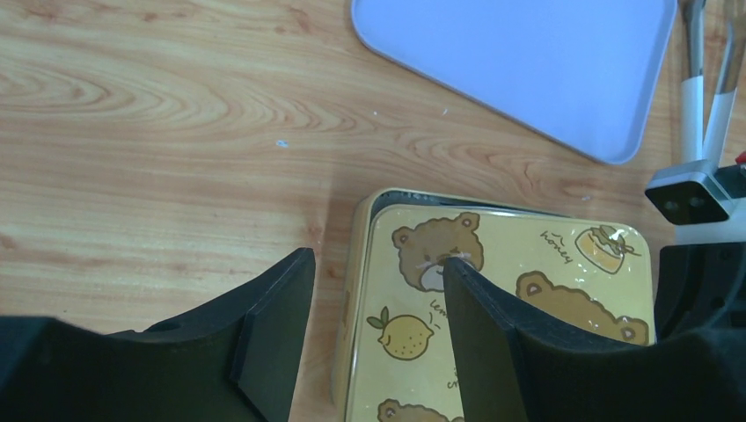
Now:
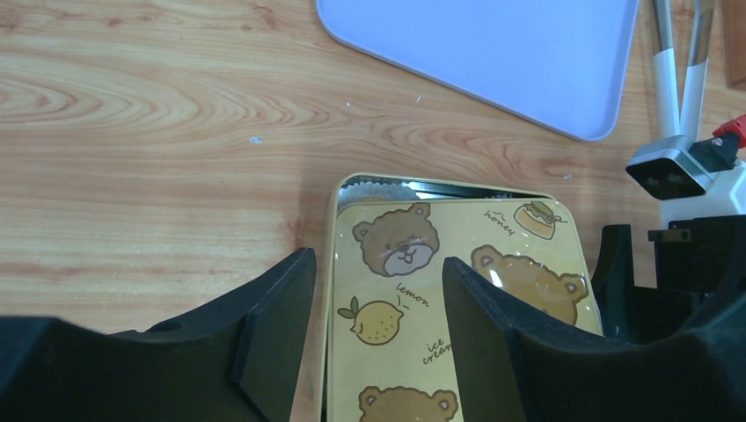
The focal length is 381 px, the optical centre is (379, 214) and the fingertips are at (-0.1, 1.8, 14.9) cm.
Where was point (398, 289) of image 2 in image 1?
[432, 306]
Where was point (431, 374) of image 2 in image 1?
[453, 400]
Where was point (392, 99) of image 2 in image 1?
[419, 111]
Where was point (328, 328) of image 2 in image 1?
[355, 335]
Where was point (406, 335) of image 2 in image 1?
[434, 355]
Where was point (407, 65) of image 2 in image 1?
[437, 78]
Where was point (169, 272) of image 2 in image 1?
[191, 269]
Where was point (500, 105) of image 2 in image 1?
[527, 124]
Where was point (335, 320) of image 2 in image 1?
[363, 328]
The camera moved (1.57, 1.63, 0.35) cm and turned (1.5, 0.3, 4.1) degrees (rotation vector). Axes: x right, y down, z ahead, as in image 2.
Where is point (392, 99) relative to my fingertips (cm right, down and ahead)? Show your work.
In image 1: (419, 111)
Lens distortion: small
Without the rotation = (419, 111) rotated by (-1.5, -0.3, -4.1) degrees = (410, 119)
Shift in y = 119 − 99 = 20 px
Pixels from centre = 119 − 214 = -95 px
Depth = (focal length × move down − pixels from centre × move ahead) ÷ shift = (381 × 1.63 − (-95) × 0.35) ÷ 20 = (621.03 − (-33.25)) ÷ 20 = 654.28 ÷ 20 = 32.7 cm
Right of the camera = (x − centre x) × depth ÷ focal length = (392 − 379) × 32.7 ÷ 381 = 1.1 cm
Down from the camera = (y − centre y) × depth ÷ focal length = (99 − 214) × 32.7 ÷ 381 = -9.9 cm
From the fingertips = (right, down, depth) − fingertips = (1.1, -9.9, 32.7) − (-0.1, 1.8, 14.9) = (1.2, -11.7, 17.8) cm
Between the fingers? no
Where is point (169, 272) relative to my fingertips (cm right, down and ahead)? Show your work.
In image 1: (191, 269)
Lens distortion: small
Without the rotation = (191, 269) rotated by (-1.5, -0.3, -4.1) degrees = (192, 293)
Shift in x = 192 − 169 = 23 px
Pixels from centre = 192 − 379 = -187 px
Depth = (focal length × move right − pixels from centre × move ahead) ÷ shift = (381 × 1.57 − (-187) × 0.35) ÷ 23 = (598.17 − (-65.45)) ÷ 23 = 663.62 ÷ 23 = 28.9 cm
Right of the camera ≈ -16.1 cm
Down from the camera ≈ 4.4 cm
From the fingertips = (right, down, depth) − fingertips = (-16.1, 4.4, 28.9) − (-0.1, 1.8, 14.9) = (-16.0, 2.6, 14.0) cm
Between the fingers? no
